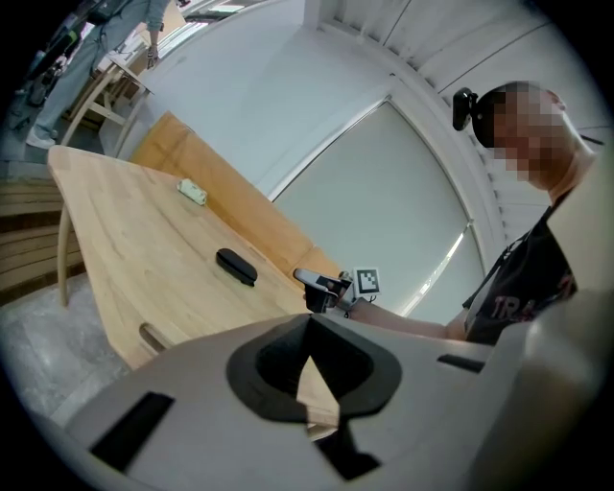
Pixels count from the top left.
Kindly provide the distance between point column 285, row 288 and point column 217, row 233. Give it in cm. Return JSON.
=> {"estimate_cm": 42}
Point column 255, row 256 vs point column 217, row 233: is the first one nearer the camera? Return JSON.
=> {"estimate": false}
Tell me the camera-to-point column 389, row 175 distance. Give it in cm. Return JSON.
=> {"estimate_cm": 107}
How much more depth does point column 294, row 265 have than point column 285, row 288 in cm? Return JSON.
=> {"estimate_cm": 18}
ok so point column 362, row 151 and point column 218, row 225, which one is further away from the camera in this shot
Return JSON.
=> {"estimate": "point column 362, row 151"}
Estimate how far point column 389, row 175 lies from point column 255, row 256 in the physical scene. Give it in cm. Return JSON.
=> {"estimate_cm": 123}
